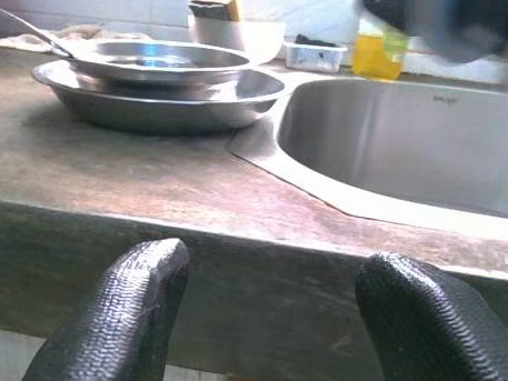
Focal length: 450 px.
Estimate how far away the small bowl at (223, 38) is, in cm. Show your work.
Actual size ≈ 12.3 cm
Opposite edges: (191, 36), (281, 44)
Size in pixels = √((281 - 191)² + (44 - 36)²) = 90 px
Distance from the camera = focal length × actual size / size in pixels = 450 × 12.3 / 90 = 61.5 cm
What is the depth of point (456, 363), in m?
0.065
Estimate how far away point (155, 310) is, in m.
0.072
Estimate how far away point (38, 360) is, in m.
0.062
